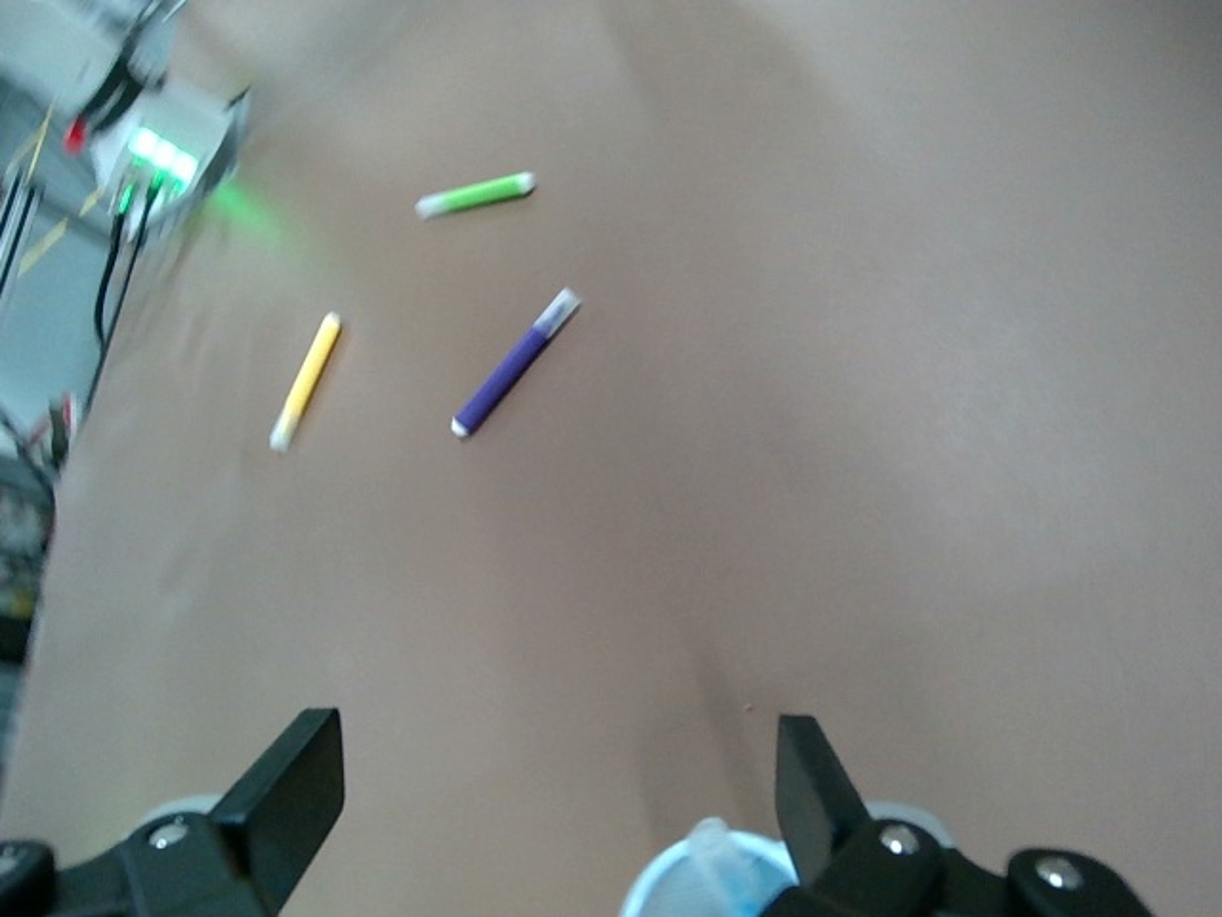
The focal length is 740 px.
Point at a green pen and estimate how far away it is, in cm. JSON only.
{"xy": [516, 186], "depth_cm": 62.0}
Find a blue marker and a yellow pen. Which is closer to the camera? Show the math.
Blue marker: at (527, 348), depth: about 53.9 cm
Yellow pen: at (329, 333), depth: about 69.3 cm
Depths: 53.9 < 69.3
Closer to the camera: blue marker
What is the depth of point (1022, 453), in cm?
34.4
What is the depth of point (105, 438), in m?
0.893
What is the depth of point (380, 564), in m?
0.549
